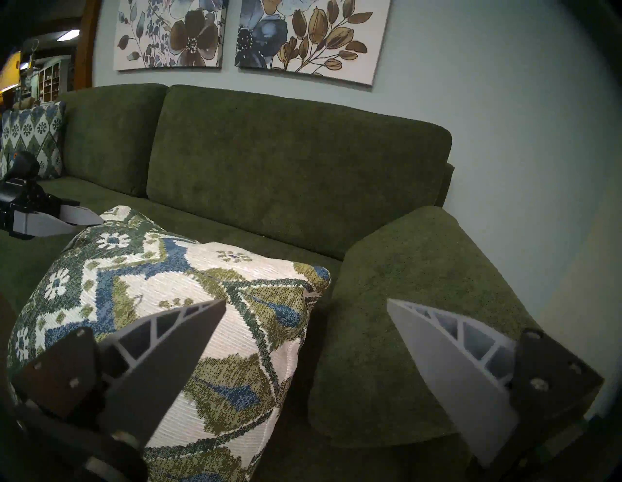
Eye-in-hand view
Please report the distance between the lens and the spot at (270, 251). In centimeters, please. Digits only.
69
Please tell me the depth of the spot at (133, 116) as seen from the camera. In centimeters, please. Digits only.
79
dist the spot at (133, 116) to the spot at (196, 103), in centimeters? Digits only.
29
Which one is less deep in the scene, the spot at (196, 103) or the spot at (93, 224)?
spot at (93, 224)
